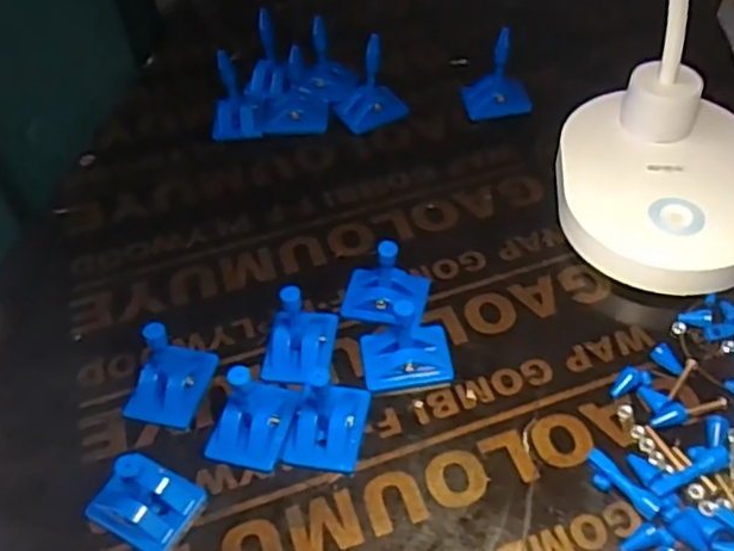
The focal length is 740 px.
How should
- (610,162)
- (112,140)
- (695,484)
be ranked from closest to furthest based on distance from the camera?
(695,484)
(610,162)
(112,140)

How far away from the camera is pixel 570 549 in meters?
0.312

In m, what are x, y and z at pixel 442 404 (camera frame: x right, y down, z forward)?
(0.037, 0.064, 0.363)

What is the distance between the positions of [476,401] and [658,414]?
0.086 metres

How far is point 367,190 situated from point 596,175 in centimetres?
14.1

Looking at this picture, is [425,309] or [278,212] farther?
[278,212]

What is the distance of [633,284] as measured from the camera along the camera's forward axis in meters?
0.399

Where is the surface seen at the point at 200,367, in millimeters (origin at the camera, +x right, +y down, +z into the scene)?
(-84, 47, 378)

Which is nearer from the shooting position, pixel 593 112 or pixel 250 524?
pixel 250 524

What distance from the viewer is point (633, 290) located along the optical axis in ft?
1.324

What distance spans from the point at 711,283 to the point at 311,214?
23.4 centimetres

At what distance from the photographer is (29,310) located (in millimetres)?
420

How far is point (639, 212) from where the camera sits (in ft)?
1.341

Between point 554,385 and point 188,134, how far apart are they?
1.019ft

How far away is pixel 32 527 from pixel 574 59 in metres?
0.457

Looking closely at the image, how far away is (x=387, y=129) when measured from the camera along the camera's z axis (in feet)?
1.691

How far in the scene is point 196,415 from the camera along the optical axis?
36.9cm

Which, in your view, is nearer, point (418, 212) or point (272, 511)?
point (272, 511)

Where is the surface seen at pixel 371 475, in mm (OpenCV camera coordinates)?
(2, 92, 341)

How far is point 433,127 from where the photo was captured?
514mm

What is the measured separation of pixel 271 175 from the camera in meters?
0.491

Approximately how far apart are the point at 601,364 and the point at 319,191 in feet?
0.681

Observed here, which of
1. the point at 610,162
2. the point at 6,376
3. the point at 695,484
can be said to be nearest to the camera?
the point at 695,484
